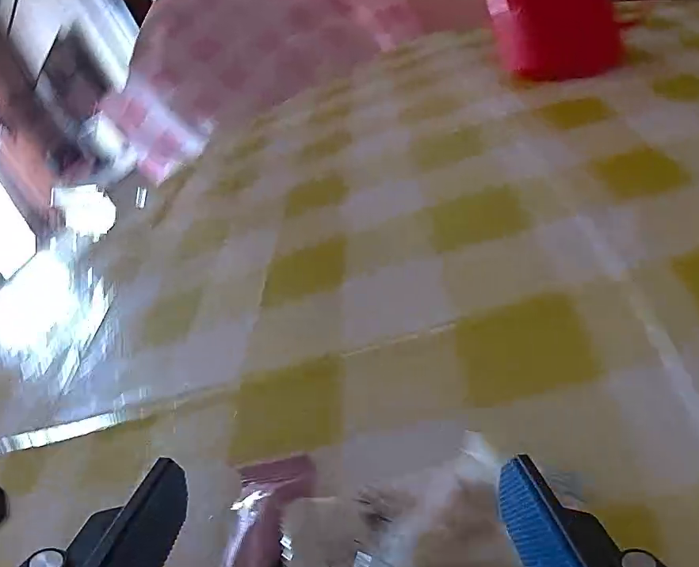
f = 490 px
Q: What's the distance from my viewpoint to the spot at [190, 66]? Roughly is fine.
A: 0.97 meters
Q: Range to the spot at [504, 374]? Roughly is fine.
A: 0.19 meters
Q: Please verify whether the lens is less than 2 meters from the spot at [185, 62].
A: yes
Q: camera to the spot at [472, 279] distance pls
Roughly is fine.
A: 0.24 meters
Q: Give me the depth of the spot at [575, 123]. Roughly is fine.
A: 0.33 meters
